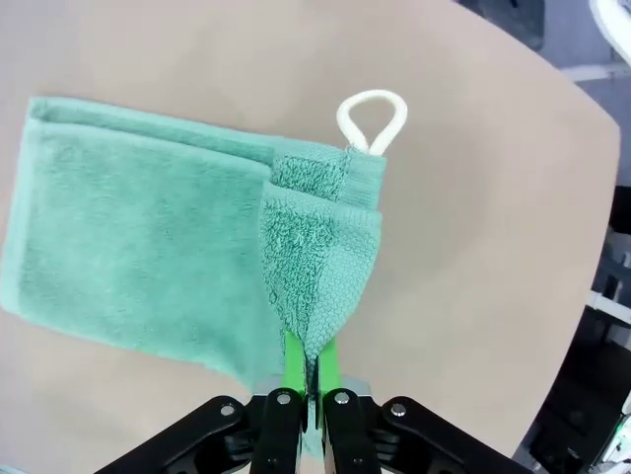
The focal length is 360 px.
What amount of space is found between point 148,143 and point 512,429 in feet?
1.83

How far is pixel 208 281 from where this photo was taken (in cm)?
26.3

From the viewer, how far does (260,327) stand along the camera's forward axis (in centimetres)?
27.6

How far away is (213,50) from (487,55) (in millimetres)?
239

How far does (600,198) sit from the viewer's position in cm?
34.6

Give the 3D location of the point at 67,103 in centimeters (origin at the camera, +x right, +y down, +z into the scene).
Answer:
(-18.7, -10.7, 20.5)

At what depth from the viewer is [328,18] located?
235 millimetres

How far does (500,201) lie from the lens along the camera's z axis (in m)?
0.31

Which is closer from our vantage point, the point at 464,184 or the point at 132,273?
the point at 132,273

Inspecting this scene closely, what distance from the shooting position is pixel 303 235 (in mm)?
122

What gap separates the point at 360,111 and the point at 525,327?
306 millimetres

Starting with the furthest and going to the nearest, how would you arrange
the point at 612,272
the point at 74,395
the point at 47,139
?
the point at 612,272
the point at 74,395
the point at 47,139

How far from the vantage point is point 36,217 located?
0.22 m

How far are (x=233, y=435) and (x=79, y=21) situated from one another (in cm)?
29.6

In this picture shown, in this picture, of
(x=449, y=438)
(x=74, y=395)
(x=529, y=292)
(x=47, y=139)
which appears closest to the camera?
(x=449, y=438)

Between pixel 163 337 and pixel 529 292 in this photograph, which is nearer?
pixel 163 337

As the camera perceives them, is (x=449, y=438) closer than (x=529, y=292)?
Yes

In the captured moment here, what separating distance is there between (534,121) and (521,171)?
0.06 metres

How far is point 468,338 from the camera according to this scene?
0.34 m

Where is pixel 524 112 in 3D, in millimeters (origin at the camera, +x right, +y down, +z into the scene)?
(203, -130, 291)

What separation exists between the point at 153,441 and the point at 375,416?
6.2 cm

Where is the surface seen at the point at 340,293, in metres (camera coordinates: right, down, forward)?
(0.008, 0.017, 0.122)

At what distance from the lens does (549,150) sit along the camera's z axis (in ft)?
1.01
